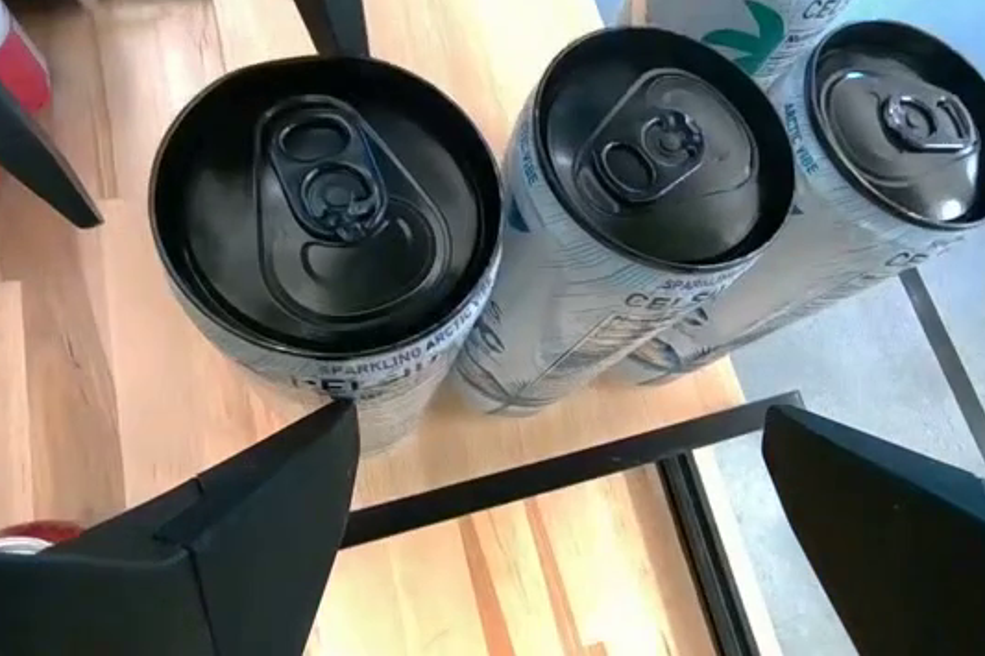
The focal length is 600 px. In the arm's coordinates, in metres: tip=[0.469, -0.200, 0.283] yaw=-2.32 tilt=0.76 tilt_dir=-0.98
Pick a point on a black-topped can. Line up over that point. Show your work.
Black-topped can: at (335, 231)
Spot straight below the gripper: (485, 485)
Error right in the picture: about -0.044 m
Error up in the picture: about 0.024 m
Picture right, in the arm's axes = (cos(yaw), sin(yaw)) = (cos(-2.32), sin(-2.32)) = (-0.681, -0.732)
Picture up, in the arm's axes = (-sin(yaw), cos(yaw)) = (0.732, -0.681)
Move = error right * picture right + error up * picture up = -0.044 * (-0.681, -0.732) + 0.024 * (0.732, -0.681) = (0.048, 0.016) m
Target = tip + move = (0.469, -0.200) + (0.048, 0.016) = (0.517, -0.184) m
Length of the move = sqrt(0.048^2 + 0.016^2) = 0.051 m
Lined up to begin with (within 0.02 m)? 0.051 >= 0.02, so no
